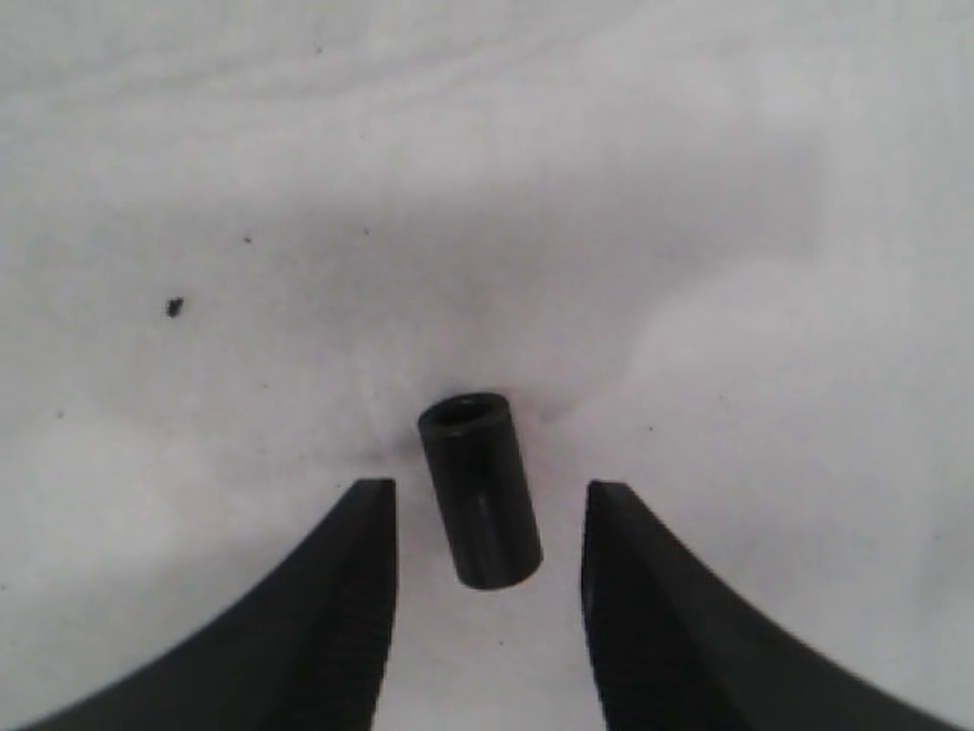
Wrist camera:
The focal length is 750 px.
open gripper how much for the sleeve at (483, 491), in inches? 0.7 inches
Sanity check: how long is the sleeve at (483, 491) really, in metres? 0.039 metres
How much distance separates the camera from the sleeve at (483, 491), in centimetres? 14.3 centimetres
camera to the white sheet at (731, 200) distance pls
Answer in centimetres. 15.9 centimetres
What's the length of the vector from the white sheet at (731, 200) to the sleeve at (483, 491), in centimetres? 8.0 centimetres
